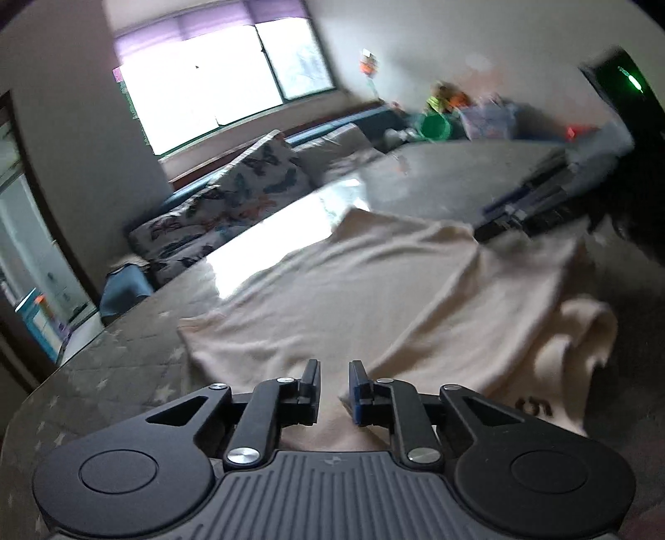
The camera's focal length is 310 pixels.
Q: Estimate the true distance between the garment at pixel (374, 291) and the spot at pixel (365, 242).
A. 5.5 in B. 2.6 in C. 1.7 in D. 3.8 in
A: D
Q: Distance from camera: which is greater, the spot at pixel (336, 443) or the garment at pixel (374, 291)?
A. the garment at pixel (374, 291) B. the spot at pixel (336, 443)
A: A
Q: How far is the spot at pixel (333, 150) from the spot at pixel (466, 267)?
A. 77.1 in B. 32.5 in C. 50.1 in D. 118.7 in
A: A
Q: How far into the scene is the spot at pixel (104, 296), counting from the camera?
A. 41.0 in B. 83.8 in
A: A
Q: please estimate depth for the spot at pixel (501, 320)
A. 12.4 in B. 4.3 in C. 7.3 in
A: C
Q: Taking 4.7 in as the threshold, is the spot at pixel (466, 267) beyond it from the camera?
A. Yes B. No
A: A
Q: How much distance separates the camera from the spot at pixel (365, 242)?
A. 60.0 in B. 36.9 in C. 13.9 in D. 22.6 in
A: C
